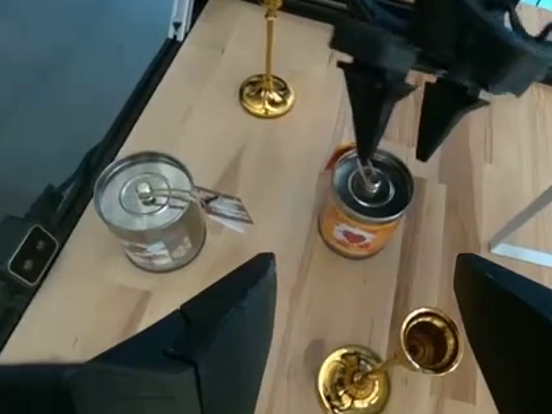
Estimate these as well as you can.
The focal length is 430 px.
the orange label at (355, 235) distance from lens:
383 millimeters.
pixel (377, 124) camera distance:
310 millimeters.
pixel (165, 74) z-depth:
536 millimeters.
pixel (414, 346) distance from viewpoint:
215 millimeters.
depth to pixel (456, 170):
487 millimeters.
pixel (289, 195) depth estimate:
463 millimeters.
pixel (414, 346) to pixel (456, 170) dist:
329 millimeters.
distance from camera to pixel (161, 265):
405 millimeters.
